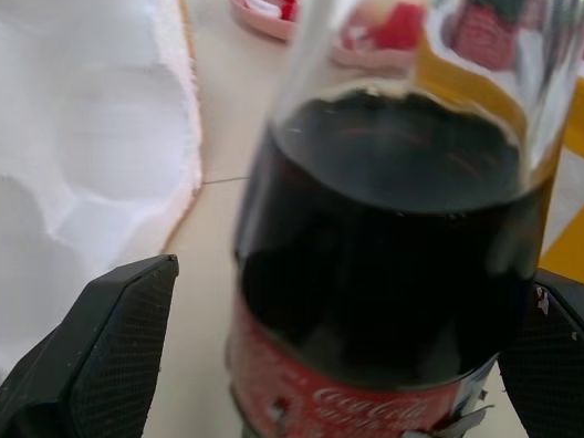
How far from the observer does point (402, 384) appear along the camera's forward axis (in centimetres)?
6.5

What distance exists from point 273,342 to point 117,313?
25 mm

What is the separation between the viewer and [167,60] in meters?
0.209

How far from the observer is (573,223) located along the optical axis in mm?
155

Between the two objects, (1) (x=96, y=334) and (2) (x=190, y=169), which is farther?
(2) (x=190, y=169)

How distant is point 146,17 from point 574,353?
19.8 cm

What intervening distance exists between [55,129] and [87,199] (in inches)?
1.26

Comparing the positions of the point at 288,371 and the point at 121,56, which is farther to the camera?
the point at 121,56

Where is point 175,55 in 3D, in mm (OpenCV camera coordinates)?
(-57, -79, 213)

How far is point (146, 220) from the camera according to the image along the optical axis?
211mm

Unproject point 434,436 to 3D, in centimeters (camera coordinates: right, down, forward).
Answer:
(2.5, 3.8, 7.4)

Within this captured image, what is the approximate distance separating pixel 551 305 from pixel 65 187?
0.160m

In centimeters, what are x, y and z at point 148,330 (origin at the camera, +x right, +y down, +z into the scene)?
(-2.7, 2.1, 8.0)

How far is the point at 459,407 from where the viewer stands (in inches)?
2.94

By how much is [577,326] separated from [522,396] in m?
0.018

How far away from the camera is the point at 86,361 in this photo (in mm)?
60

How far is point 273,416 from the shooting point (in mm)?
74

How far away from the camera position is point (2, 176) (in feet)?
0.427

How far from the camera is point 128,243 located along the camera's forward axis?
7.87 inches

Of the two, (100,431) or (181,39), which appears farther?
(181,39)
